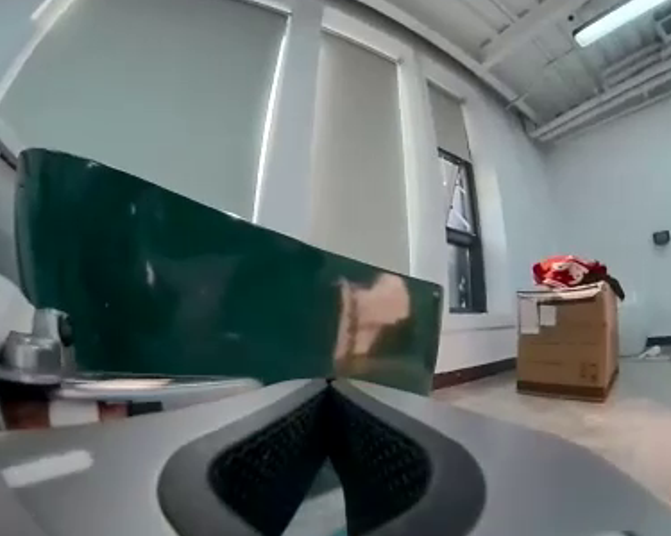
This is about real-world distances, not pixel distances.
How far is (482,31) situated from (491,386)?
9.516 ft

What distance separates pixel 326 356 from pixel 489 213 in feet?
7.120

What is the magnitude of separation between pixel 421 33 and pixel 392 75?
0.461 m

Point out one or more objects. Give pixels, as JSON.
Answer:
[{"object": "tub", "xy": [226, 286]}]

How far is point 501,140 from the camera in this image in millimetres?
2242

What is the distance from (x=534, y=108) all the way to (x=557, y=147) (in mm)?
554

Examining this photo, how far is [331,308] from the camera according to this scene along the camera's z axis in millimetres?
504

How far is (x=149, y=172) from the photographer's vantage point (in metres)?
1.050

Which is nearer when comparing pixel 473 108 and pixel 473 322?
pixel 473 322

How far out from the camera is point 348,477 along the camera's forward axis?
0.308 feet

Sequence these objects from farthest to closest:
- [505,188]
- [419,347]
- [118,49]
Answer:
[505,188] > [118,49] > [419,347]

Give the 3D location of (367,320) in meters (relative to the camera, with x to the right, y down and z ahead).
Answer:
(0.067, 0.111, 0.561)

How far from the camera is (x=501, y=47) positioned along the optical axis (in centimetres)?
174.1

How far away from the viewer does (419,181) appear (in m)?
1.704

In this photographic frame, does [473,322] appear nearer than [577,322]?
No

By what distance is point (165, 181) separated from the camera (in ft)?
3.551

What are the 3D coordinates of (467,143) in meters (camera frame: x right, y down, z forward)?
(1.268, -1.174, 2.269)

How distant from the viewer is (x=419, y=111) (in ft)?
5.707
